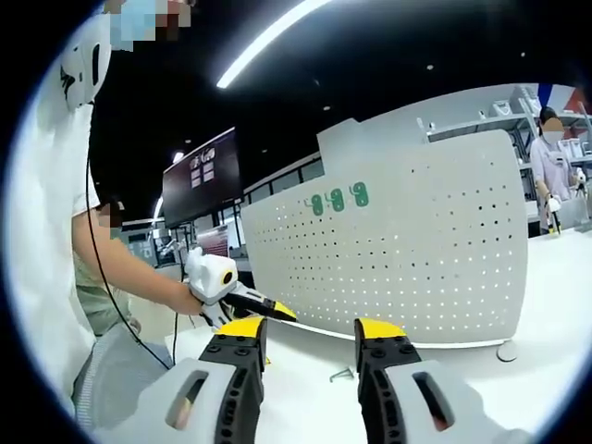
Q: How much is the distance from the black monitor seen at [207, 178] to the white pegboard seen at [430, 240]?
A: about 87.1 cm
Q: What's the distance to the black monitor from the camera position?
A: about 79.3 cm
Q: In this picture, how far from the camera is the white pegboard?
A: about 27.3 cm
